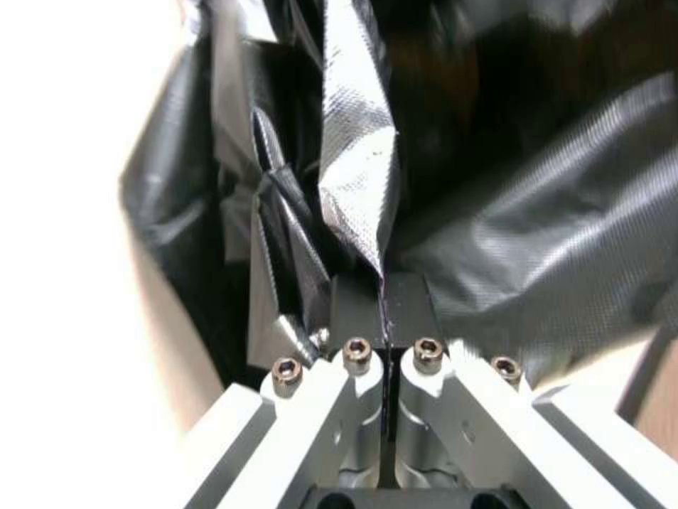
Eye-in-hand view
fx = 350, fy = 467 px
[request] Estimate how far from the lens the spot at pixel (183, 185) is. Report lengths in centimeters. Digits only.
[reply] 22.5
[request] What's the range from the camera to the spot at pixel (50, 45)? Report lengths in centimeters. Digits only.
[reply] 24.1
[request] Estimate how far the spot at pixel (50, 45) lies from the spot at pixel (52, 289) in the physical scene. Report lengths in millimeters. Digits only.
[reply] 127
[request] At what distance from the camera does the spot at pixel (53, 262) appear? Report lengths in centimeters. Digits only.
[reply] 24.3
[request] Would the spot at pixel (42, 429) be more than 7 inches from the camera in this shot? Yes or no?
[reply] Yes
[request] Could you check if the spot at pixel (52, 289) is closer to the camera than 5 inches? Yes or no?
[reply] No
